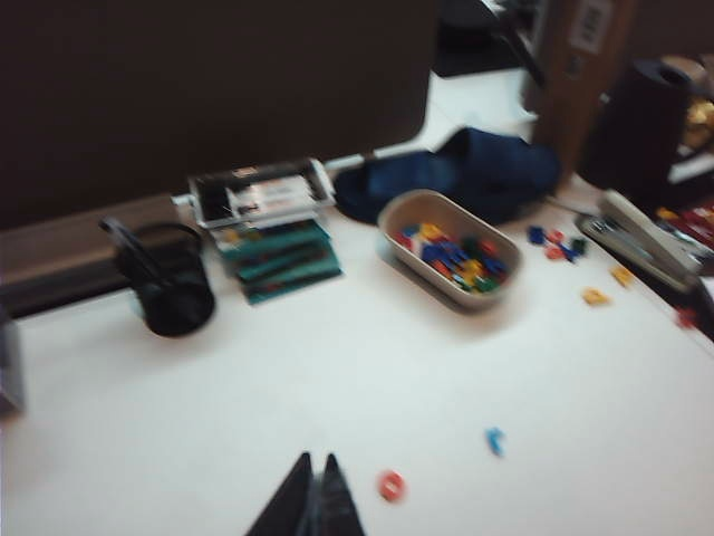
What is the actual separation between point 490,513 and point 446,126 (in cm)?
69.2

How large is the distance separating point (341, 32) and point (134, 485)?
1.920 feet

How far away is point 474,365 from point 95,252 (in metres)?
0.524

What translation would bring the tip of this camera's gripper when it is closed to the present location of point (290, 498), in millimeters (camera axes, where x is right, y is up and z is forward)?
(-3, 1, -12)

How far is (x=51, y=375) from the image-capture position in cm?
56.1

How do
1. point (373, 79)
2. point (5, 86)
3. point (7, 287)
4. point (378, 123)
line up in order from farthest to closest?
point (378, 123)
point (373, 79)
point (7, 287)
point (5, 86)

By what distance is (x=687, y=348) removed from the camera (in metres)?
0.604

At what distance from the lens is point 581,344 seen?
60.6 cm

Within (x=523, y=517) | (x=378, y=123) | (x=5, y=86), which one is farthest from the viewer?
(x=378, y=123)

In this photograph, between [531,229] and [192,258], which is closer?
[192,258]

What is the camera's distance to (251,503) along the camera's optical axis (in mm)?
471

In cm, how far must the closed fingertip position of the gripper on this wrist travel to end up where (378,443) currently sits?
44.1

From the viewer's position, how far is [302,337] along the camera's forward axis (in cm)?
60.4

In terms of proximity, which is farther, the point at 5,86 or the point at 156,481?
the point at 5,86

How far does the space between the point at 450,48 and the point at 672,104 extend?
0.585 m

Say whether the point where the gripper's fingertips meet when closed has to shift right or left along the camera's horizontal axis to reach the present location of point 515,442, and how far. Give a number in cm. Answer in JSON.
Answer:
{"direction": "right", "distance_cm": 16.1}

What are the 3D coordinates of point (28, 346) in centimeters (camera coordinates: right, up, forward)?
(-39.0, -8.9, 58.7)

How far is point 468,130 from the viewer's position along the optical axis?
2.337 ft

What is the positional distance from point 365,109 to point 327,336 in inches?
14.56

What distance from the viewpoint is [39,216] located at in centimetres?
67.0

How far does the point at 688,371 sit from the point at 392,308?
1.140 feet

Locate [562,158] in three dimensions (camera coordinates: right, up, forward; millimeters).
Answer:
(293, 166, 760)

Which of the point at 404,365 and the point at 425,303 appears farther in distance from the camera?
the point at 425,303

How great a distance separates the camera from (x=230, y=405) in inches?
21.25

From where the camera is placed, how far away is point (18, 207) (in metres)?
0.650

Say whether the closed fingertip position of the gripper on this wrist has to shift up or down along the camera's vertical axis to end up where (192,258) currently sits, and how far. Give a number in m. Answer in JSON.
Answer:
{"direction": "up", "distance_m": 0.050}

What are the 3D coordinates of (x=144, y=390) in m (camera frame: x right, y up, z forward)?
(-0.240, -0.131, 0.551)
